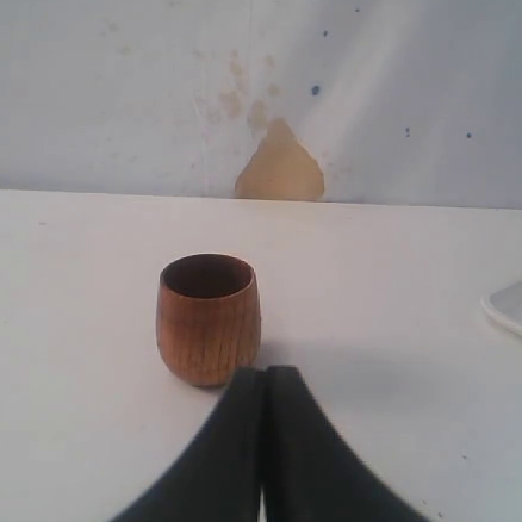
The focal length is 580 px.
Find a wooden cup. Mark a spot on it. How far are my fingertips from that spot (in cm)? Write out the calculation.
Where the fingertips would meet: at (263, 399), depth ≈ 12.0 cm
Wooden cup: at (194, 355), depth ≈ 38.5 cm
Forward = object depth - fingertip depth = 38.5 - 12.0 = 26.5 cm
Right of the fingertips ≈ -4.2 cm
Down from the fingertips ≈ 4.2 cm
Straight-line distance = sqrt(forward^2 + right^2 + down^2) = sqrt(26.5^2 + (-4.2)^2 + 4.2^2) = 27.2 cm
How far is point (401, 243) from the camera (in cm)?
62.4
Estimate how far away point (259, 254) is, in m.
0.591
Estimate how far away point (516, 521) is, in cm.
32.2
